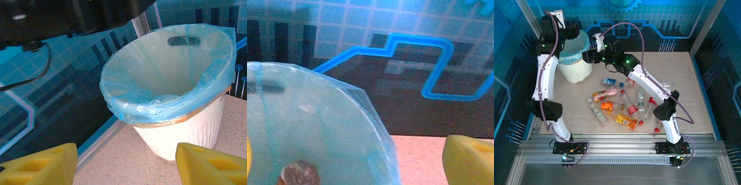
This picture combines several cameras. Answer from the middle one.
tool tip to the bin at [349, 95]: 0.188 metres.
